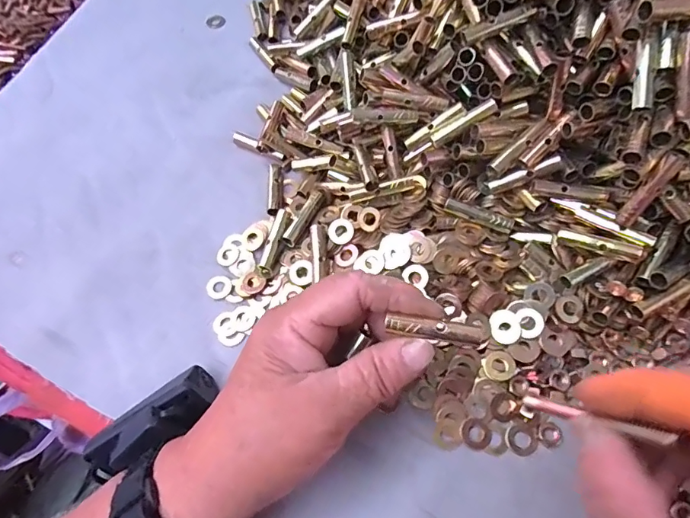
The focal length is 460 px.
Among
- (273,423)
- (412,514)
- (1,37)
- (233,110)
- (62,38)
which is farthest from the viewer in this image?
(1,37)

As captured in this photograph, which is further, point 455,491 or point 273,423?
point 455,491

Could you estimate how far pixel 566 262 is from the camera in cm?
26.8

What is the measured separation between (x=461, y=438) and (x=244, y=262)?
0.573 feet

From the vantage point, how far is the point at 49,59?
0.41 meters

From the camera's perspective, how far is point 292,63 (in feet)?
1.23

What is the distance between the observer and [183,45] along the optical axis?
40.5 cm

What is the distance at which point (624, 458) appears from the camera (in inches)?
6.29

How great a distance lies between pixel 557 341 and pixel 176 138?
11.98 inches

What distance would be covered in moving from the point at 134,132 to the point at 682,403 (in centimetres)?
37.1

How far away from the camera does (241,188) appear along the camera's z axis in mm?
336

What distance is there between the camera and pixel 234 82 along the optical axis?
15.15 inches

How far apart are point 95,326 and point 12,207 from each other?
0.371ft

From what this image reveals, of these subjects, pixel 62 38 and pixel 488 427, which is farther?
pixel 62 38

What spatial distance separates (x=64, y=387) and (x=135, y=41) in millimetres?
301

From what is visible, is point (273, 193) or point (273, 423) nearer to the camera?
point (273, 423)

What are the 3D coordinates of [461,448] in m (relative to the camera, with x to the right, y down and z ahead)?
(0.064, 0.105, 0.252)

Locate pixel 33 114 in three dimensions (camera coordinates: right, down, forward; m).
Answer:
(-0.252, -0.117, 0.369)

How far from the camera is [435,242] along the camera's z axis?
11.41 inches

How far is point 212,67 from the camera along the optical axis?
392 mm

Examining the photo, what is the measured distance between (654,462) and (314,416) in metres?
0.12

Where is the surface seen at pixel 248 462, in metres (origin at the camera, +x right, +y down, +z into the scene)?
(-0.039, 0.083, 0.186)

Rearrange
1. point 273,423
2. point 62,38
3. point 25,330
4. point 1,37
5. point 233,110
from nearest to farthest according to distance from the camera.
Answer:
point 273,423 → point 25,330 → point 233,110 → point 62,38 → point 1,37
